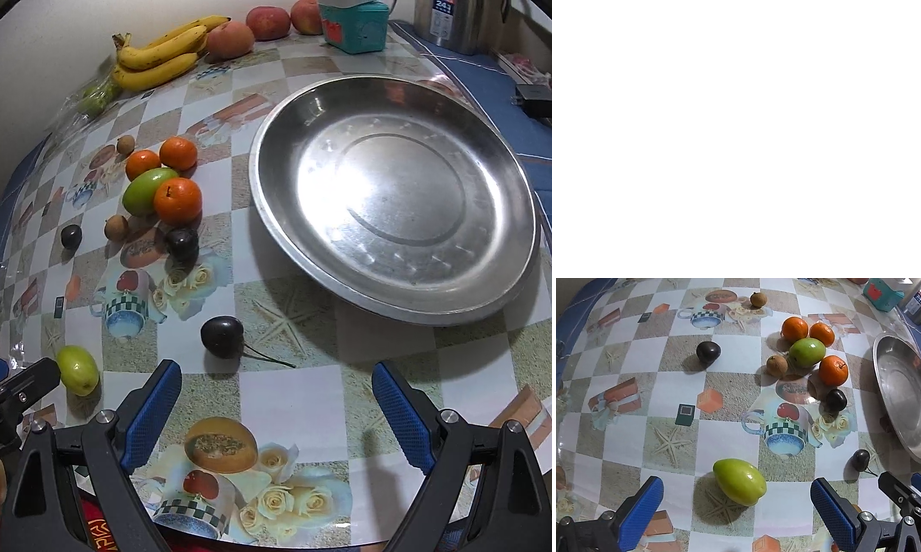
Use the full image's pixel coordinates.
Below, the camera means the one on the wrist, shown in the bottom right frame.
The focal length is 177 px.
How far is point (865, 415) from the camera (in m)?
0.197
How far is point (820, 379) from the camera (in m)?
0.207
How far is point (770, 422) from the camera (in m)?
0.194
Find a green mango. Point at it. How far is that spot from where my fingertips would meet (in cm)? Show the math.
Where the fingertips would meet: pixel (734, 472), depth ≈ 13.1 cm
Green mango: pixel (739, 481), depth ≈ 14.8 cm
Ahead = object depth − fingertip depth = 14.8 − 13.1 = 1.7 cm
Right of the fingertips ≈ 0.4 cm
Down from the fingertips ≈ 1.3 cm
Straight-line distance = √(ahead² + right² + down²) = √(1.7² + 0.4² + 1.3²) = 2.2 cm
